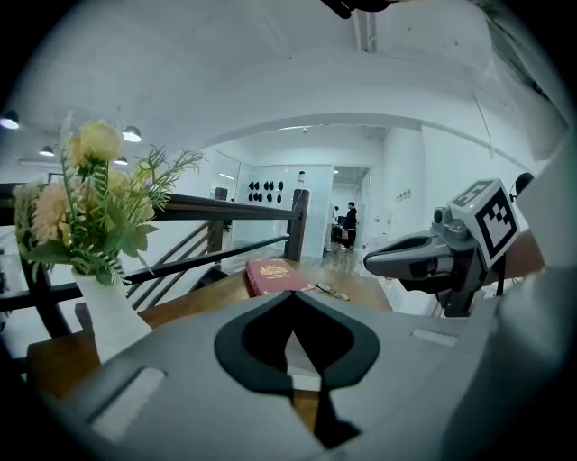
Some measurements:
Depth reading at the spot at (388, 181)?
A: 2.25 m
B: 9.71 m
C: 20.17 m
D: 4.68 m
A
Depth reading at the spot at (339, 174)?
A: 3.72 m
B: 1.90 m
A
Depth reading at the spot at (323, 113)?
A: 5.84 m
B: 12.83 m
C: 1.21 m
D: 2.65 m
C
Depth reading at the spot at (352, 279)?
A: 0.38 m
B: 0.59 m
B
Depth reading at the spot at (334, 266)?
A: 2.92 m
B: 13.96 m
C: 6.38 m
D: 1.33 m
A
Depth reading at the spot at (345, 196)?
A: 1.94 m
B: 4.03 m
B
